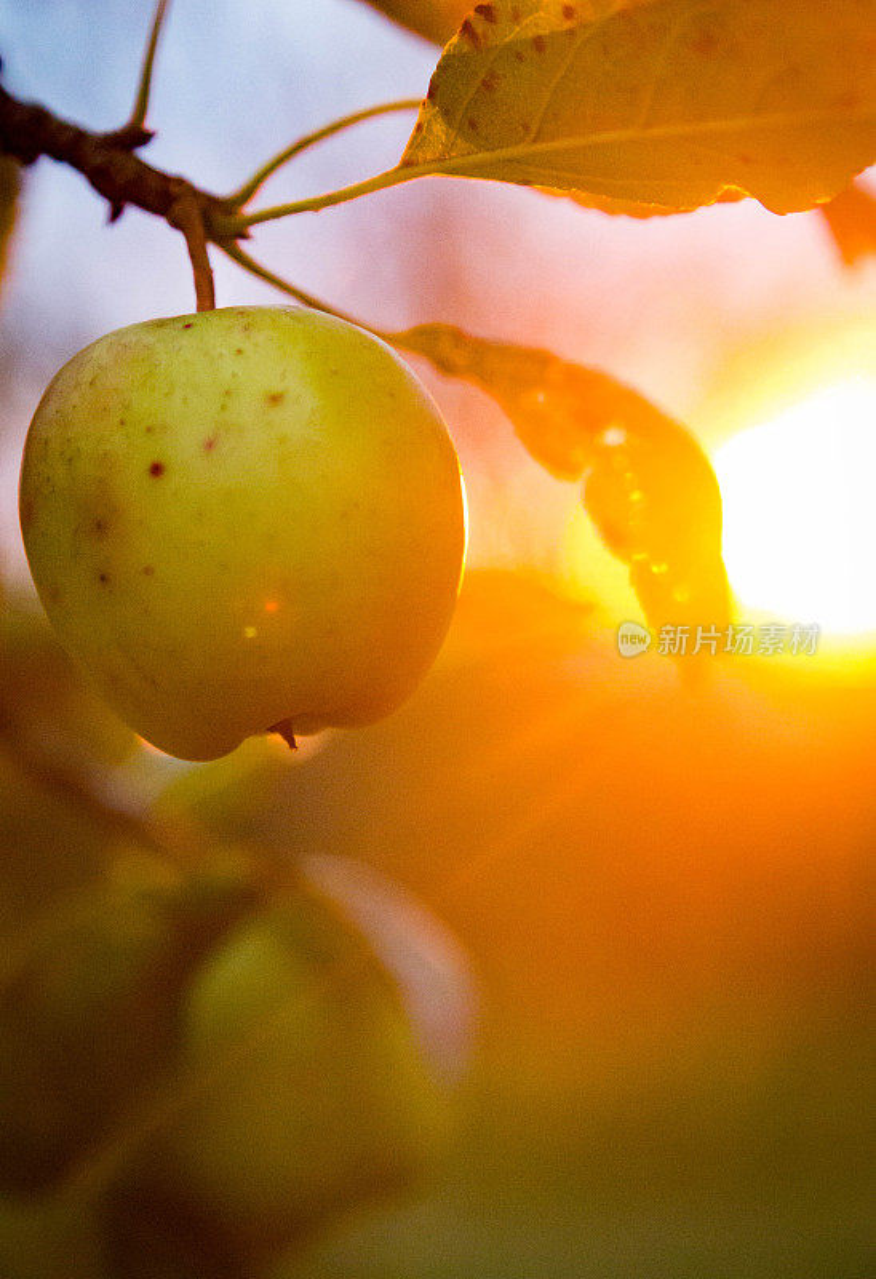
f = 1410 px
Question: What's the actual width across the green apple near [242, 525]?
(a) 33 mm
(b) 68 mm
Answer: b

Question: ok so the leaf near [613, 466] and the green apple near [242, 525], which one is further away from the camera in this shot
(a) the leaf
(b) the green apple
Answer: a

Question: what is distance between the green apple near [242, 525] and the leaf near [613, 466]
(a) 84 mm
(b) 175 mm
Answer: a

